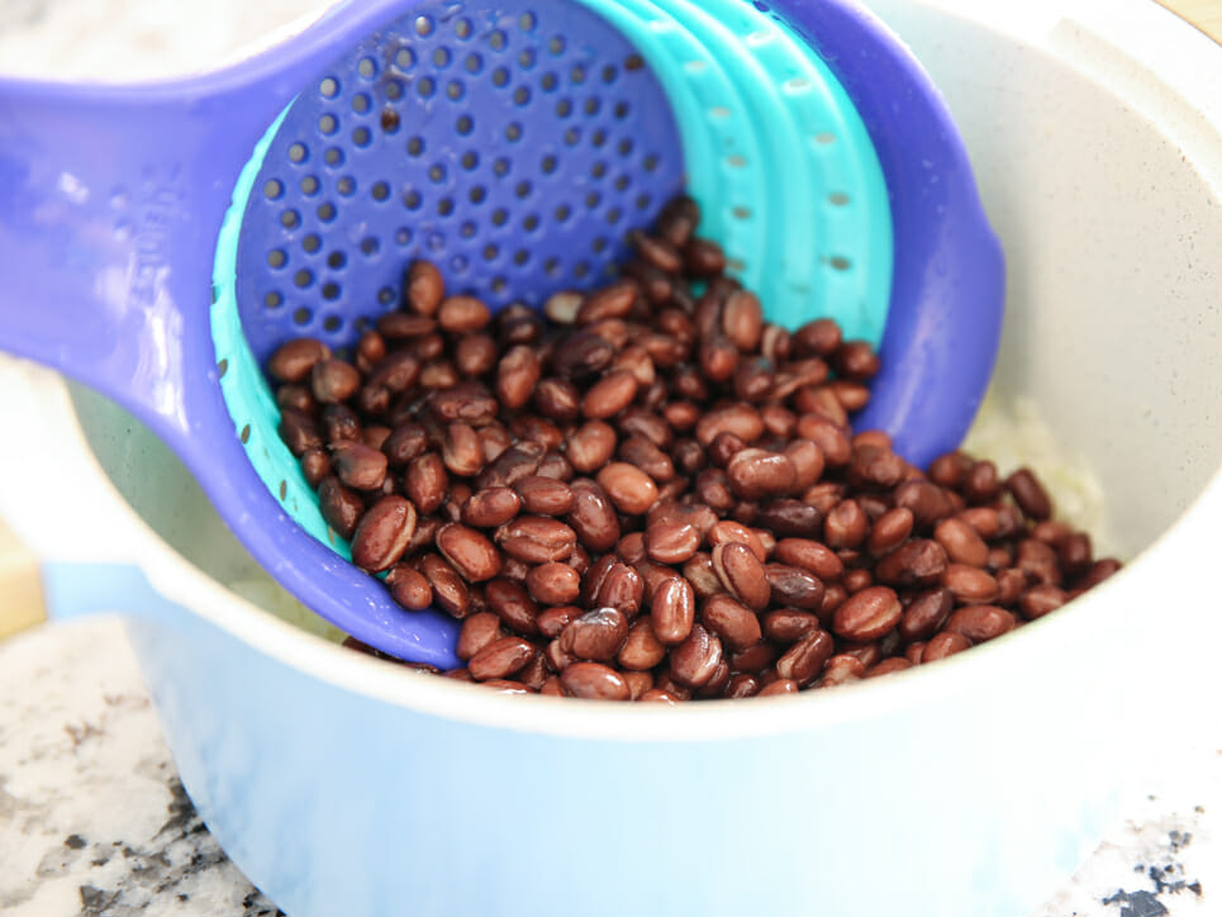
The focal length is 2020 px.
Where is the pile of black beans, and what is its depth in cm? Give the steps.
Position in the image: (656, 489)
Edges: (280, 404), (1088, 587)
Size in pixels = √((1088 - 280)² + (587 - 404)²) = 828 px
Physical size ≈ 13.5 cm
Distance = focal length × physical size / size in pixels = 2020 × 13.5 / 828 = 32.9 cm
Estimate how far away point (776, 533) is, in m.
0.330
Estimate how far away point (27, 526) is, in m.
0.238
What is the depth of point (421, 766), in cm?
23.3
